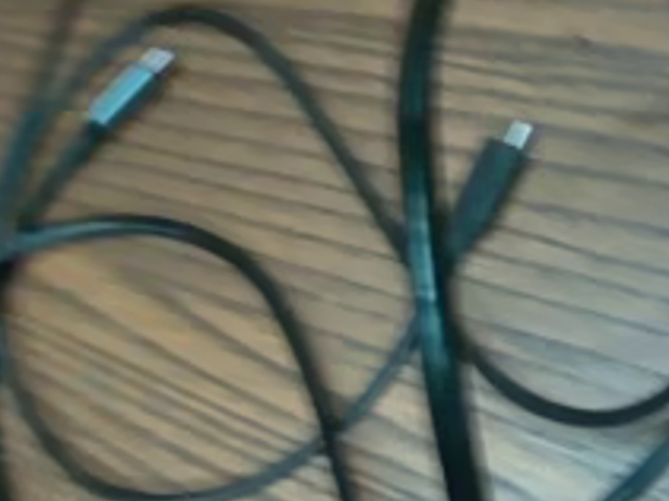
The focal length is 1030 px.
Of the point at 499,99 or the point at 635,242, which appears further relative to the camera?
the point at 499,99

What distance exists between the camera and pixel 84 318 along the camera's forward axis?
0.290 metres

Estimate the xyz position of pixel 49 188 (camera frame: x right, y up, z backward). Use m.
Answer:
(-0.082, 0.017, -0.305)

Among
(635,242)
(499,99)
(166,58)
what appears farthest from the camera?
(166,58)

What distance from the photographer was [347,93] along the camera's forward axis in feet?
0.908

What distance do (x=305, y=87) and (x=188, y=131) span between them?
3.6cm

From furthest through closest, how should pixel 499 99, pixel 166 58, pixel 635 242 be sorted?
pixel 166 58, pixel 499 99, pixel 635 242

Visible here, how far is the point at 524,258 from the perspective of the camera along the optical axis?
24.8cm

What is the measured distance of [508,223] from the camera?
25.1 centimetres

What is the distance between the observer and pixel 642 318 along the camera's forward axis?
0.234m

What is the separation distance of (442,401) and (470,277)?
3.1cm

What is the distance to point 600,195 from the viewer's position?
9.64 inches

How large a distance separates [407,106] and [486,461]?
93mm

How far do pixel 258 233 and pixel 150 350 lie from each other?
4.3 centimetres

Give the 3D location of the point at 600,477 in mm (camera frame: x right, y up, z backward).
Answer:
(61, -52, -228)

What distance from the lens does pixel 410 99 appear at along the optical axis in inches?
10.59

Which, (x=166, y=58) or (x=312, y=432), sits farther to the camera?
(x=166, y=58)

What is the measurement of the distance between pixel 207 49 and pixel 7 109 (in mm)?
67

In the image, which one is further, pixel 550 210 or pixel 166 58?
pixel 166 58

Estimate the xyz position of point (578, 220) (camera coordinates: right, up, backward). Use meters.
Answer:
(0.058, 0.007, -0.245)

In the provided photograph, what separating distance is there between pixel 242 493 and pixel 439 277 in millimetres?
74

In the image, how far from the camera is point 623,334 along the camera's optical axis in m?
0.235

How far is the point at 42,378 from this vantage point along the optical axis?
0.290m
